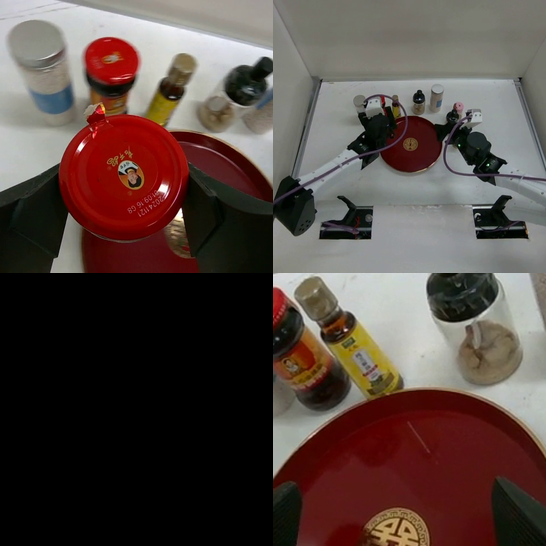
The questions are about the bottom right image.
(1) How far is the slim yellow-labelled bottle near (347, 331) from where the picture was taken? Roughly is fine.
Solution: roughly 0.40 m
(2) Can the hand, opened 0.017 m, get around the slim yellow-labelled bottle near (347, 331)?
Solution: no
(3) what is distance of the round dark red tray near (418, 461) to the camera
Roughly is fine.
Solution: roughly 0.42 m
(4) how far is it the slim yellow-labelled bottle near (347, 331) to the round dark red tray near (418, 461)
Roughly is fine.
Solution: roughly 0.14 m
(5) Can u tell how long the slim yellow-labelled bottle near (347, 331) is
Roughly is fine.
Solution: roughly 0.14 m
